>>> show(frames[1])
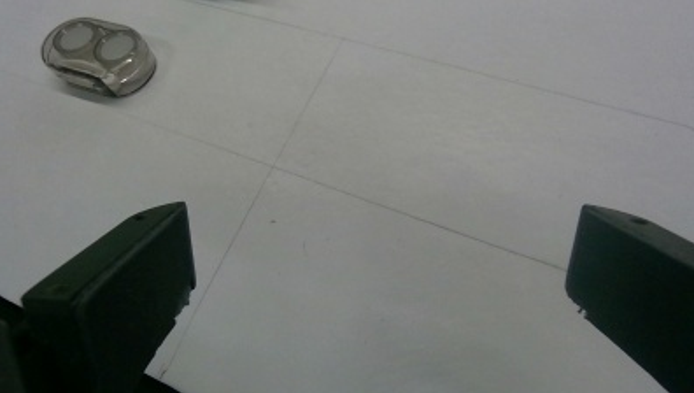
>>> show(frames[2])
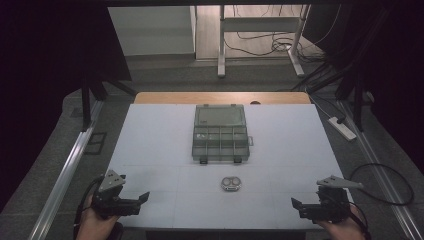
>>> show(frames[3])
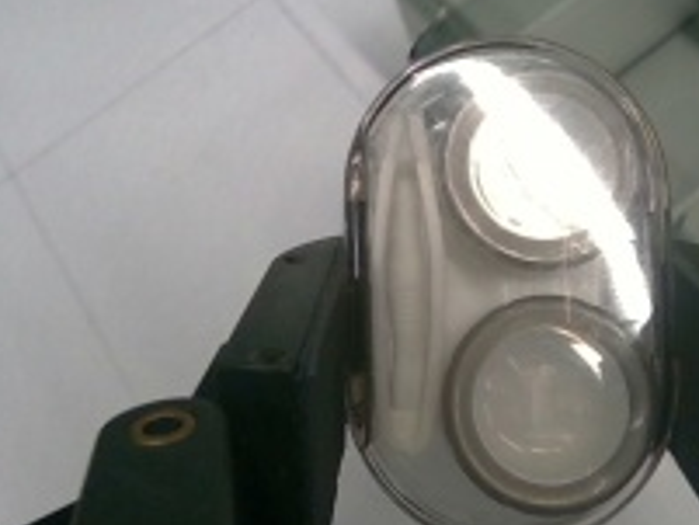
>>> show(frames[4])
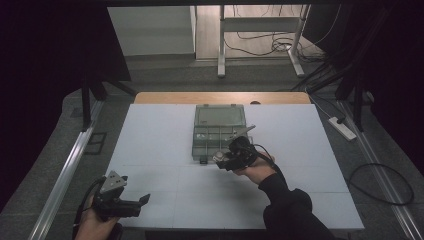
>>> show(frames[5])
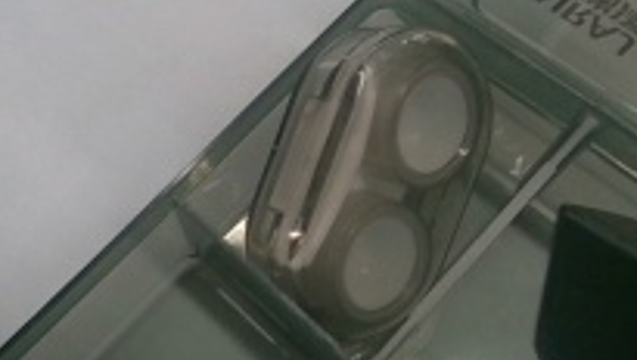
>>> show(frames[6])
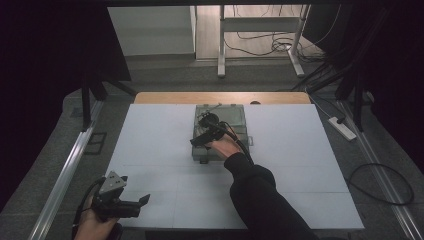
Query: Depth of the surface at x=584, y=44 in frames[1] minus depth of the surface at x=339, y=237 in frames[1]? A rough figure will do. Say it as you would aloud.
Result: four centimetres
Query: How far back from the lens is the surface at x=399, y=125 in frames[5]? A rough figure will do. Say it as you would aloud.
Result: fourteen centimetres
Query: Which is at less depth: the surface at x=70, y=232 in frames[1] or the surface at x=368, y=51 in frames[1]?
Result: the surface at x=70, y=232 in frames[1]
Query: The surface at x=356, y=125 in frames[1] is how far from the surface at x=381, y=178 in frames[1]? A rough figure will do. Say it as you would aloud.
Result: three centimetres
